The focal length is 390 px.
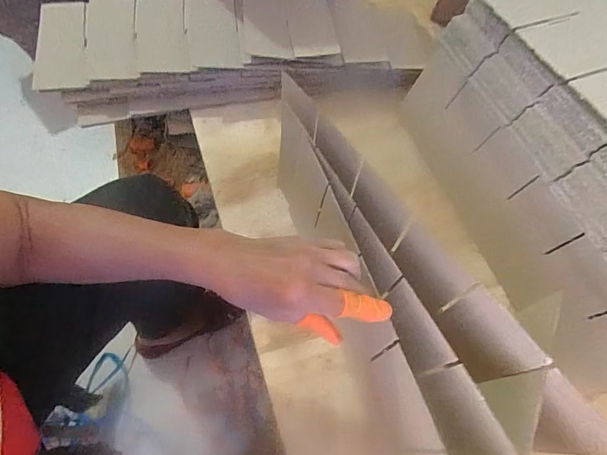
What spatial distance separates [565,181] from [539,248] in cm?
11.9

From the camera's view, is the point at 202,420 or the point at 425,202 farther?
the point at 202,420

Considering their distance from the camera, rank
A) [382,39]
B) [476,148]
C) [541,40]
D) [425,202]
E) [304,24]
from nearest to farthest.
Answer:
[541,40]
[476,148]
[425,202]
[304,24]
[382,39]

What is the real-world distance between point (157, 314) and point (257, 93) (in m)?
0.447

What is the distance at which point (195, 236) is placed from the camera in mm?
353

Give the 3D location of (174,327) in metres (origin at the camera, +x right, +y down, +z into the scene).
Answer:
(-0.252, 0.194, 0.738)

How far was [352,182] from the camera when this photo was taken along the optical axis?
0.452 meters

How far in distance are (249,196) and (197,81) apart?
0.215m

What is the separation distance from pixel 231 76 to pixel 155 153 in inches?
8.70

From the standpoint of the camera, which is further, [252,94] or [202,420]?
[202,420]

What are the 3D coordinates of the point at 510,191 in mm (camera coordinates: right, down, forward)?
(271, -47, 531)

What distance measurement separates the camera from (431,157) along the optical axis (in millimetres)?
657

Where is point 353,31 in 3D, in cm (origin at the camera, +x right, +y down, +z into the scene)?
(10.0, -40.1, 80.7)

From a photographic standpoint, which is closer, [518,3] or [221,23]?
[518,3]

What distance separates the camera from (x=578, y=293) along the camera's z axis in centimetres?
48.0

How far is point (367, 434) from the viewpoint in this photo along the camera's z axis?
0.463 metres

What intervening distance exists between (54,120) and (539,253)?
3.850 ft

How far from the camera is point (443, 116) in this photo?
2.028 feet

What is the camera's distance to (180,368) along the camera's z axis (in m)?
0.810

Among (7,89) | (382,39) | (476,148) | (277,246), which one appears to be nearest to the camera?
(277,246)

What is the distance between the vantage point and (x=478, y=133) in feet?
1.847

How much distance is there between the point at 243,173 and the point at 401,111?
0.995ft

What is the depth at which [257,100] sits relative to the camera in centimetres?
68.1
